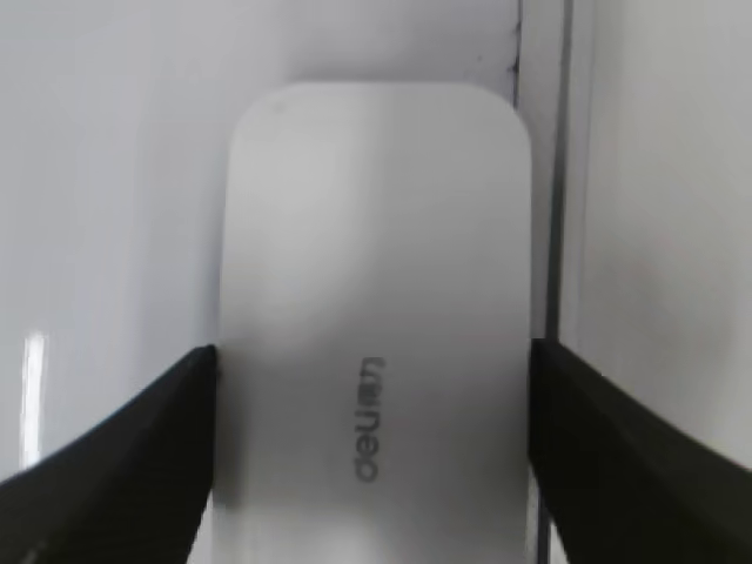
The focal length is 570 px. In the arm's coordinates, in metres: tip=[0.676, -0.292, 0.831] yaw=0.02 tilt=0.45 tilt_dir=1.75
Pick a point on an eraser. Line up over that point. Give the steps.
Eraser: at (377, 270)
Where the gripper would land: (373, 381)
Gap right in the picture: about 0.001 m
Gap up in the picture: about 0.023 m
Picture right, in the arm's axes = (cos(yaw), sin(yaw)) = (cos(0.02), sin(0.02)) = (1.000, 0.020)
Picture up, in the arm's axes = (-sin(yaw), cos(yaw)) = (-0.020, 1.000)
Move = gap right * picture right + gap up * picture up = 0.001 * (1.000, 0.020) + 0.023 * (-0.020, 1.000) = (0.001, 0.023) m
Goal = tip + move = (0.676, -0.292) + (0.001, 0.023) = (0.677, -0.269) m
Distance to move = sqrt(0.001^2 + 0.023^2) = 0.023 m
Lined up already (within 0.02 m)? 0.023 >= 0.02, so no
